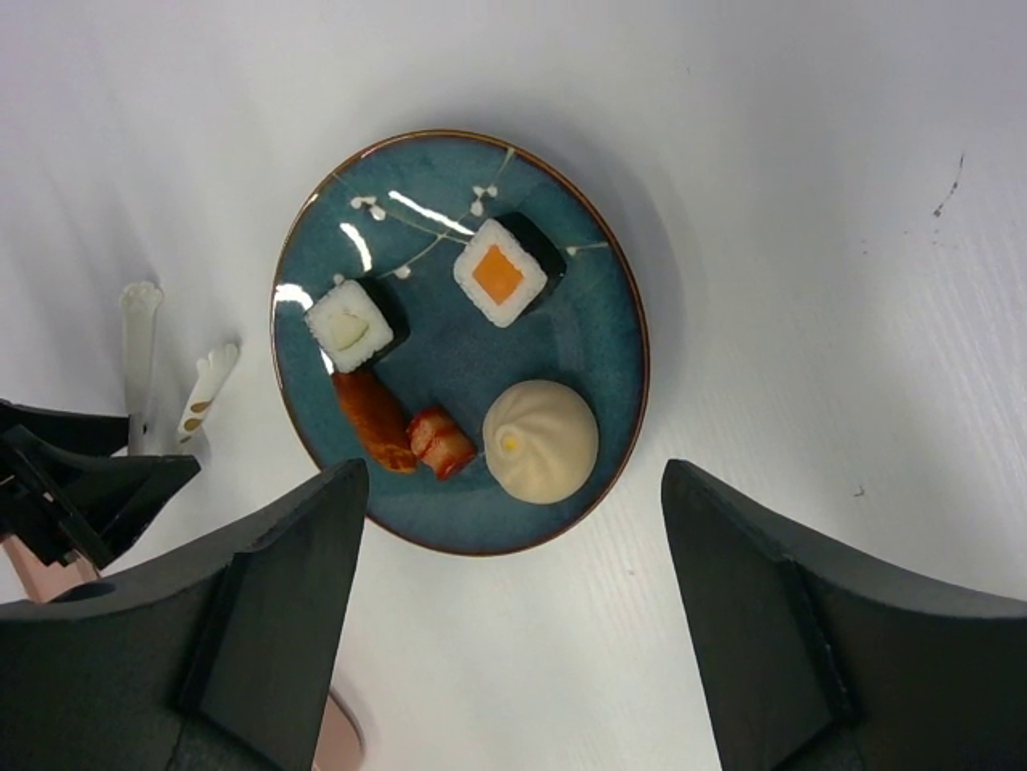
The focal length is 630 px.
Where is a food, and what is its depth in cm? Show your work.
Position in the image: (539, 429)
Edge pixels: (540, 381), (540, 503)
Size in the image = 503 - 381 = 122 px
Actual size ≈ 5.7 cm
Distance = focal length * actual size / size in the image = 630 * 5.7 / 122 = 29.4 cm
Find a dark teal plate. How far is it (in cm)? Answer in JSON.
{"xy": [405, 204], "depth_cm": 31.7}
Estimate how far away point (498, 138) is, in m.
0.308
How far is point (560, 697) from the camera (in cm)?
36.9
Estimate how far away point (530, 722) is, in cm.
38.2
